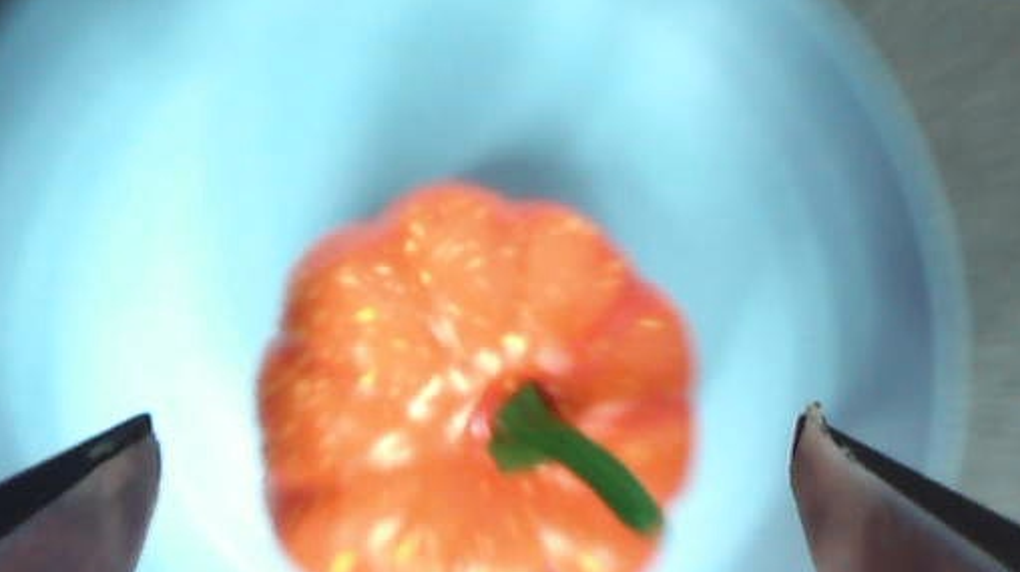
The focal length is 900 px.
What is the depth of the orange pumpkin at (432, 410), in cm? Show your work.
Real size ≈ 6.9 cm
Edge pixels: (261, 373), (685, 465)
Size in pixels = √((685 − 261)² + (465 − 373)²) = 434 px
Depth = focal length × real size ÷ size in pixels = 900 × 6.9 ÷ 434 = 14.3 cm
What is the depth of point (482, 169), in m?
0.19
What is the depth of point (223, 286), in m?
0.19
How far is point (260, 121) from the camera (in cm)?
19.1
